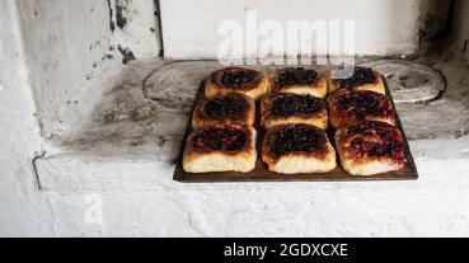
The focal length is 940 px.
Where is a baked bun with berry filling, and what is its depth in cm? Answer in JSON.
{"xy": [298, 150], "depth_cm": 122.3}
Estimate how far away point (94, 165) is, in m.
1.281
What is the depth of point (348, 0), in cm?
150.8
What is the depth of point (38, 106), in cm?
127.4
